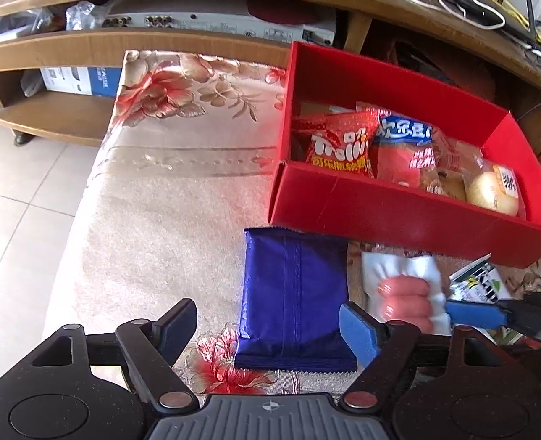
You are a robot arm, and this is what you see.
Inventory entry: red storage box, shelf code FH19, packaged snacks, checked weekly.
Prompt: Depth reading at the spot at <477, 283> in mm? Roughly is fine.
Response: 216 millimeters

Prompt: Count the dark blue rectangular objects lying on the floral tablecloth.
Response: Just one

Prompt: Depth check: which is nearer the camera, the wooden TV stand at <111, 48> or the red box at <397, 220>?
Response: the red box

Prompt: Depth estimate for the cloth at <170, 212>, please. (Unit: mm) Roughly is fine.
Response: 231 millimeters

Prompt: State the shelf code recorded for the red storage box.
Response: FH19

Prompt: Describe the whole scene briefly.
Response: A flower-patterned cloth covers a surface, with a dark blue rectangular item and some packets lying on it next to an open red box of packaged goods. Black gripper parts reach in from the bottom edge. Behind are wooden shelves, with a tiled floor visible at the left.

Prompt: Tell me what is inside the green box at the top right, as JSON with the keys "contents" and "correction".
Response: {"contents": "several packaged items, including a red packet", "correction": "the box is red, not green"}

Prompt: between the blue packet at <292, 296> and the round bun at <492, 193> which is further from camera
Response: the round bun

